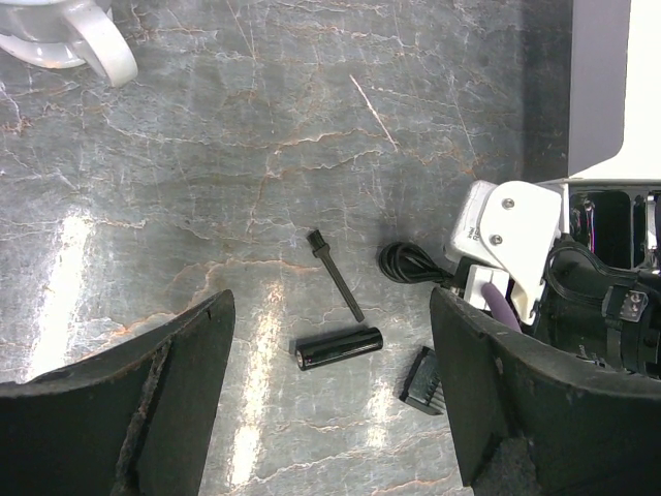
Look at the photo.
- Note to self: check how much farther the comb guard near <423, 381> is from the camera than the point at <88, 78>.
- about 10.2 cm
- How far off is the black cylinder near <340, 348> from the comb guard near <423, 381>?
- about 8.9 cm
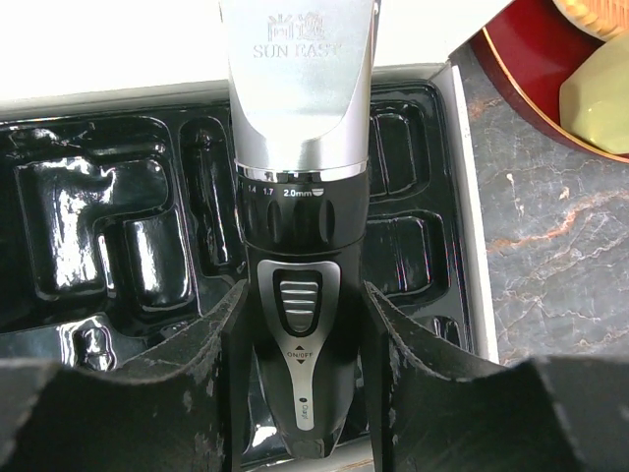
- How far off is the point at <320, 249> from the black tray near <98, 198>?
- about 14.1 cm
